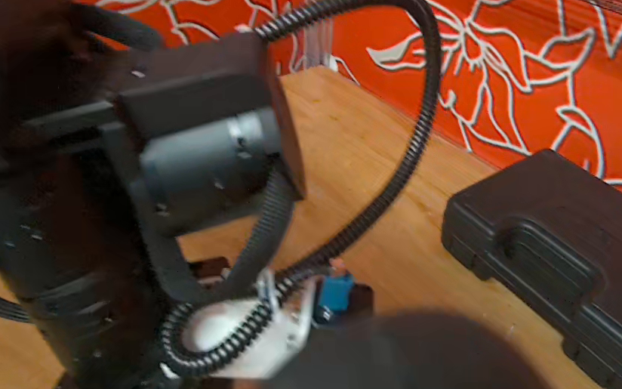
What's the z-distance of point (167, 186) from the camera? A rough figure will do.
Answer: 0.22m
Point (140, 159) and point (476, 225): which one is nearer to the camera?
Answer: Point (140, 159)
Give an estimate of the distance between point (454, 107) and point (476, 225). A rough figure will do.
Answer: 0.30m
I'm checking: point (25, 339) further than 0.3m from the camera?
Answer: Yep
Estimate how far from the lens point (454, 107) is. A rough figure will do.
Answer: 0.73m
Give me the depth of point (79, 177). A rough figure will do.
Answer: 0.22m
